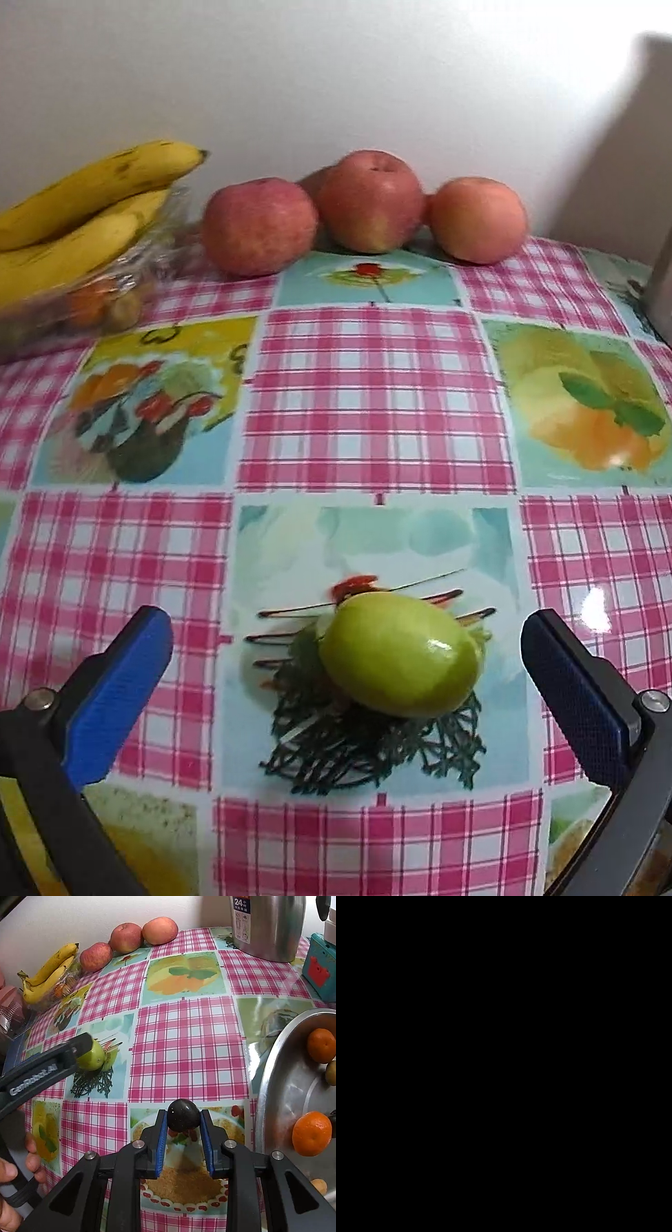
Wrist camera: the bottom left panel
For this photo, is the steel tray at pixel (272, 1056) or the checked tablecloth at pixel (182, 1051) closer to the camera?
1: the steel tray
2: the checked tablecloth
Answer:
1
Distance of the small dark plum at pixel (182, 1118) from the lens?
1: 111 millimetres
2: 343 millimetres
3: 195 millimetres
Answer:
1
Which object, the surface at (198, 1163) or the surface at (195, 1071), has more distance to the camera?
1: the surface at (195, 1071)
2: the surface at (198, 1163)
Answer:
1
How far from the camera would you say the surface at (135, 1131) is?
1: 38 millimetres
2: 76 millimetres
3: 151 millimetres
4: 302 millimetres
Answer:
3
In the actual world, the checked tablecloth at pixel (182, 1051) is how far from the surface at (237, 953)?
1: 205 millimetres
2: 120 millimetres
Answer:
1
Which is closer to the camera if you compare the surface at (237, 953) and the surface at (53, 1021)?
1: the surface at (53, 1021)
2: the surface at (237, 953)
Answer:
2
From where this photo was taken, how far away is the surface at (120, 1046)?
1: 193 millimetres
2: 313 millimetres
Answer:
1
